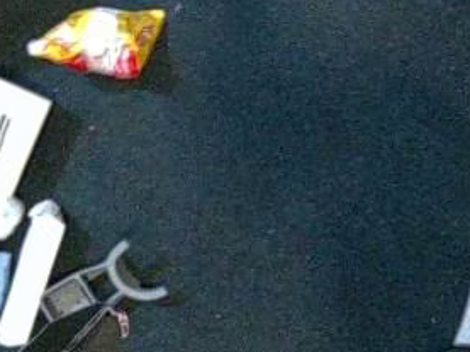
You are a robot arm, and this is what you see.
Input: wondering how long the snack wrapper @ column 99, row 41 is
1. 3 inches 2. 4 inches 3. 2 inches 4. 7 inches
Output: 2. 4 inches
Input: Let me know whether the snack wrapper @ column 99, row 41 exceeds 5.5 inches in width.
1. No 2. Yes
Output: 1. No
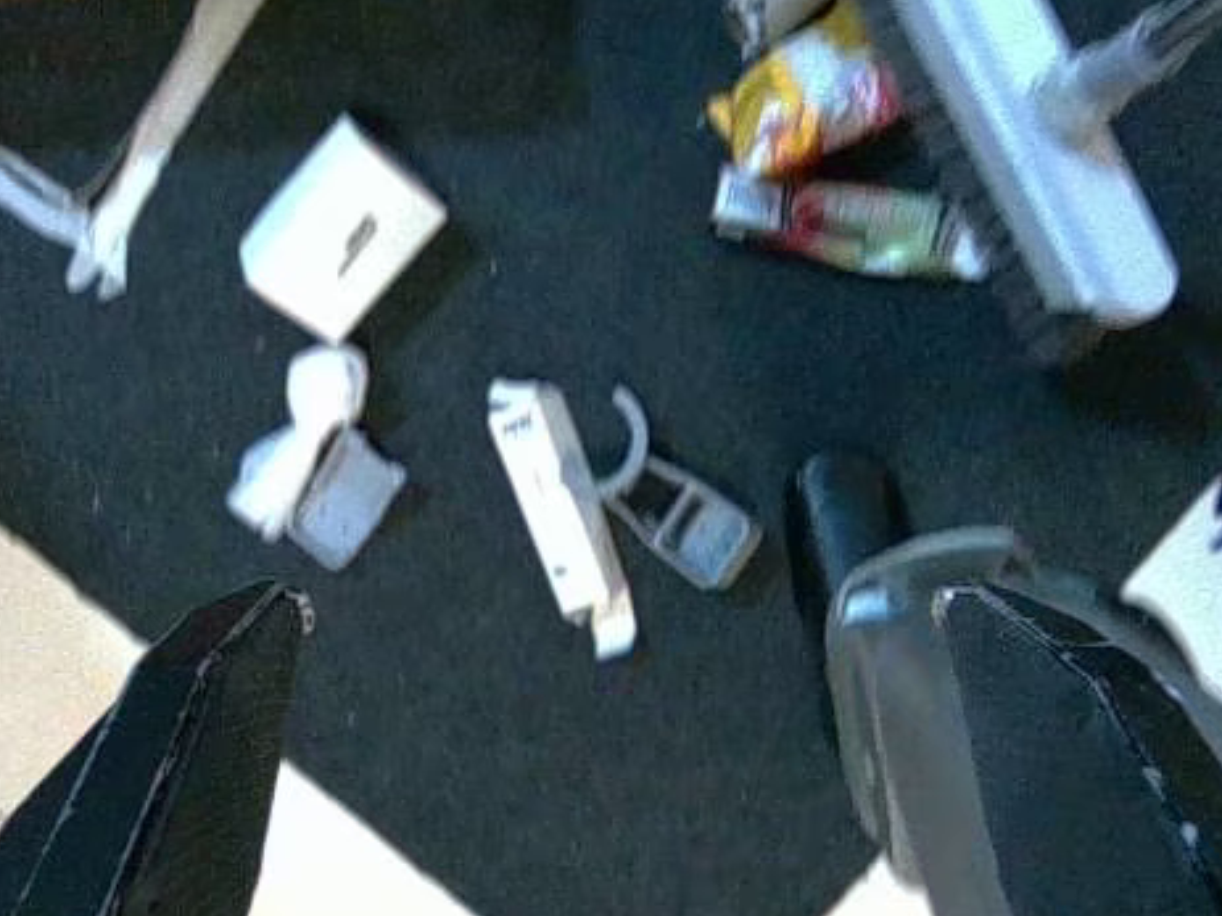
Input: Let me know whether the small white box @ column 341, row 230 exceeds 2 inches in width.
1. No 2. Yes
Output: 2. Yes
